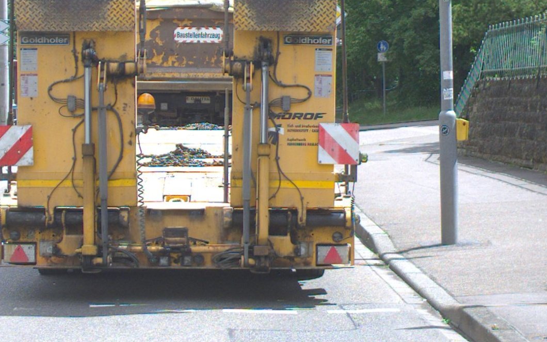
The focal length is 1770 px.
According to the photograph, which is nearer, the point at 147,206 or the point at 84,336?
the point at 84,336

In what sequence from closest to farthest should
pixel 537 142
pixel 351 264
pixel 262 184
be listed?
pixel 262 184 → pixel 351 264 → pixel 537 142

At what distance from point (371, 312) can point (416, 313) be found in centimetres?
30

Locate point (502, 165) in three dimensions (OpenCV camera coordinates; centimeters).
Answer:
(373, -9, 2903)

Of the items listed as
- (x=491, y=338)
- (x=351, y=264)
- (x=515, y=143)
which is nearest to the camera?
(x=491, y=338)

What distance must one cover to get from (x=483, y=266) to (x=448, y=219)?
13.7 ft

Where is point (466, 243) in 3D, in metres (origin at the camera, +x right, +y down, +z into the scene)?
(1.74, 0.65, 16.11)

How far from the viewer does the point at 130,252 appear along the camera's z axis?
12111mm

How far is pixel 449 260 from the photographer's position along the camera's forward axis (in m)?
15.3

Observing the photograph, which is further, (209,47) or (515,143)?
(515,143)

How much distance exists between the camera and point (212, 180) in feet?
43.1

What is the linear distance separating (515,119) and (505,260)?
15.5m

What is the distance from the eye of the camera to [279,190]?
11816mm

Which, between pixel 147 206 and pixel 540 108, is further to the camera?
pixel 540 108

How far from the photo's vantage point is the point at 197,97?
23.6 meters

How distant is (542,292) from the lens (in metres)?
12.9

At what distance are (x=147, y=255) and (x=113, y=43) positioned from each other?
1457 millimetres

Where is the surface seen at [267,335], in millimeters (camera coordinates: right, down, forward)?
(-42, 1031, 11186)

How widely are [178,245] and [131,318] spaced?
0.72 m

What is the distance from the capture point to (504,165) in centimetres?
2881

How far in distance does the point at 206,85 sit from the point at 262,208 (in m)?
11.0

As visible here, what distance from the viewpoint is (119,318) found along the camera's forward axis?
38.5ft

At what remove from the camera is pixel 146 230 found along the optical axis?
472 inches
